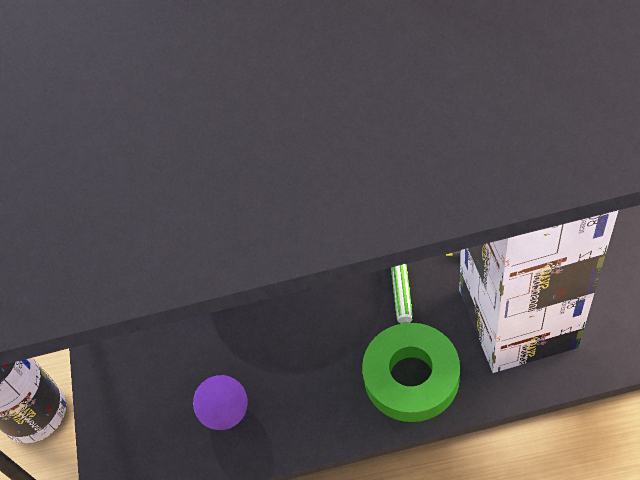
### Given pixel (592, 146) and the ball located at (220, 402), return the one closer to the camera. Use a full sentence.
In this photo, of pixel (592, 146) and the ball located at (220, 402), the one closer to the camera is pixel (592, 146).

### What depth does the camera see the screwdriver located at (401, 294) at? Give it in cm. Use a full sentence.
The screwdriver located at (401, 294) appears at a camera distance of 70.6 centimeters.

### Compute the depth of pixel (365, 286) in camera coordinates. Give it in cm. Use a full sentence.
From where the picture was taken, pixel (365, 286) is about 72.7 centimeters away.

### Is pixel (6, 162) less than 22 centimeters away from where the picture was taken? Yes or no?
No.

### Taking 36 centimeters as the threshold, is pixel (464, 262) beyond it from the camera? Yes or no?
Yes.

